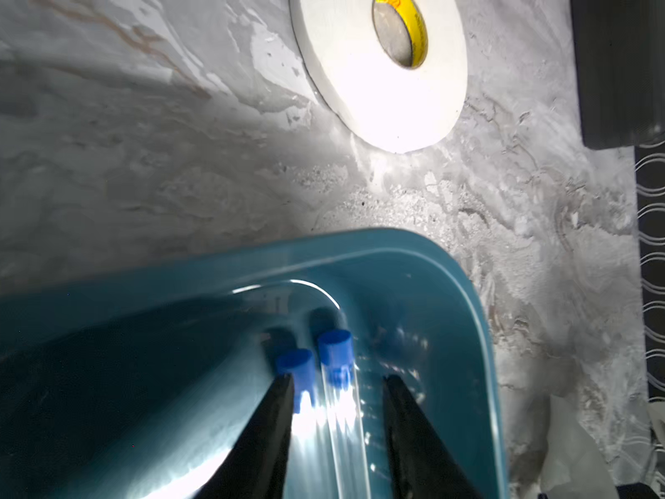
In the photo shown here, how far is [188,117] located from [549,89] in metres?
0.340

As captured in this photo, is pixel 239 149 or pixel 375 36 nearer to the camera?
pixel 239 149

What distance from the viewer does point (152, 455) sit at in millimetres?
95

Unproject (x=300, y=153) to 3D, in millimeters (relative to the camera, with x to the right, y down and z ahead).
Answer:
(-14, -41, 126)

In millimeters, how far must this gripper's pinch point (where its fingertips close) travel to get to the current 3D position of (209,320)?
52

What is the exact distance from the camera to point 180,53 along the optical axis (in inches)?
3.93

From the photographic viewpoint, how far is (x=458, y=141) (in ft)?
0.620

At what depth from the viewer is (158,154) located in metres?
0.097

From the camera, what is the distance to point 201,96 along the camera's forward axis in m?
0.104

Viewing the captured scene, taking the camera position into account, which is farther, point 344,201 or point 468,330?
point 344,201

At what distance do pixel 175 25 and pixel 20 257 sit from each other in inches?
3.36

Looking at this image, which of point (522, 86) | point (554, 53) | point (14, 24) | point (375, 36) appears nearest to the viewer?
point (14, 24)

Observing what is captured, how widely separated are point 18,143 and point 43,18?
0.118 feet

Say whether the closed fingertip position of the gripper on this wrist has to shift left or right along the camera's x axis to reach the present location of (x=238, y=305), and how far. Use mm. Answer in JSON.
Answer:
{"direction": "left", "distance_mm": 38}

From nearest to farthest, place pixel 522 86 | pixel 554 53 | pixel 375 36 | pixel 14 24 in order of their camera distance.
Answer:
pixel 14 24 → pixel 375 36 → pixel 522 86 → pixel 554 53

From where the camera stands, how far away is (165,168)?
9.8cm

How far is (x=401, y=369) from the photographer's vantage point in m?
0.120

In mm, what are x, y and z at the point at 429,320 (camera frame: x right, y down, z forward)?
(35, 23, 99)

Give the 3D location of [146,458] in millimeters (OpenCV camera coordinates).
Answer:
(-59, 62, 94)

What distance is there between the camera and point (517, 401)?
23.5 centimetres

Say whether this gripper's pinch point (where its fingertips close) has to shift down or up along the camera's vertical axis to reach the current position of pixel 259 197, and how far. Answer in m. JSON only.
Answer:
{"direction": "up", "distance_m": 0.066}

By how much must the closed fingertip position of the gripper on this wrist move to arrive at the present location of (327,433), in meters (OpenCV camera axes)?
(-0.005, 0.030, 0.031)

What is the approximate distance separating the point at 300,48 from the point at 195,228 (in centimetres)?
9.0

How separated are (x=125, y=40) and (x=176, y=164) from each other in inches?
1.56

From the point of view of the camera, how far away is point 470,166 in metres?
0.197

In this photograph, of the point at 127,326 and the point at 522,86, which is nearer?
the point at 127,326
